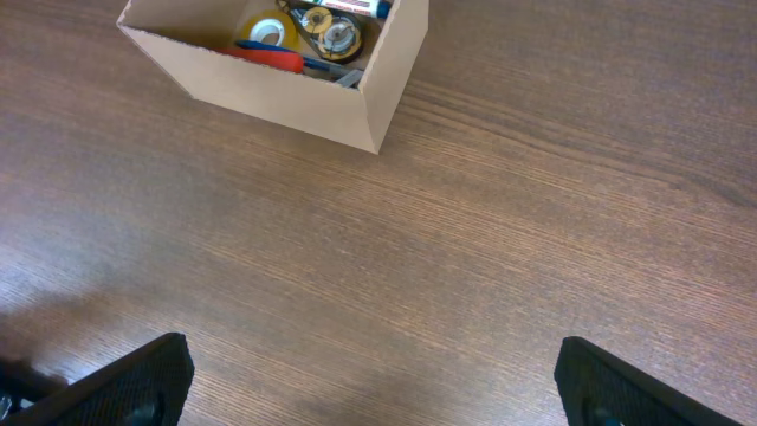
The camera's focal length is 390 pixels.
Would you need to slide right to line up with the yellow tape roll near (272, 23)? Write 1 for yes and 0 for no. 0
To line the hand up with the box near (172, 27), how far left or right, and how far up or down? In inches, please. A rough figure will do. To center the box on the tool axis, the gripper moves 7 inches left and 3 inches up.
For the hand to aim right at the yellow tape roll near (272, 23), up or down according to its camera? Seen from the hand camera, aiming at the yellow tape roll near (272, 23) calls for a shift up.
How much reach is still needed along the approach axis to get level with the box? In inches, please. A rough figure will do. The forward offset of the box from the gripper's fingertips along the gripper's pointing direction is 11 inches.
With 20 inches more along my pointing direction, would I still be short of the yellow tape roll near (272, 23)? Write 1 for yes and 0 for no. 0
